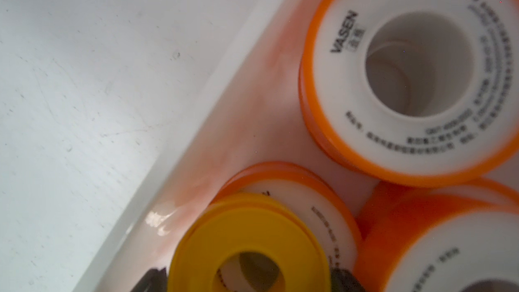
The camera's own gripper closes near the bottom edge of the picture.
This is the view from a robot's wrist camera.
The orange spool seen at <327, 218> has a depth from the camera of 10 cm.
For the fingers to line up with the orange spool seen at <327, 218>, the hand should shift 3 cm to the right.
